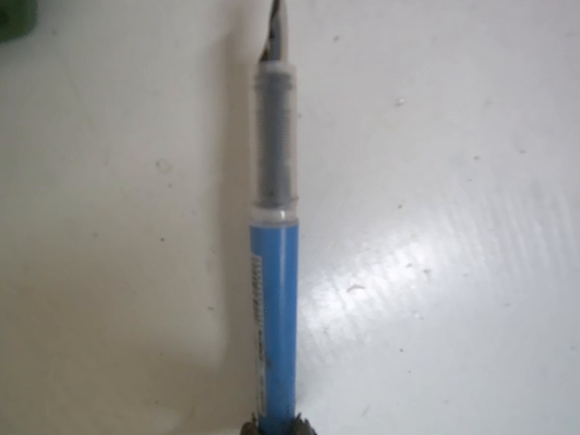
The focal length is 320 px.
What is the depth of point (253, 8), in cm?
7.4
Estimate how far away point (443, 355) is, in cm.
10.8
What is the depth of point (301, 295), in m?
0.095
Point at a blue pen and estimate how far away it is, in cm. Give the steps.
Pixel: (272, 228)
Endpoints: (250, 241), (297, 241)
Size in pixels = 297 - 250 = 47 px
Actual size ≈ 1.1 cm
Distance from the camera = focal length · actual size / size in pixels = 320 · 1.1 / 47 = 7.5 cm
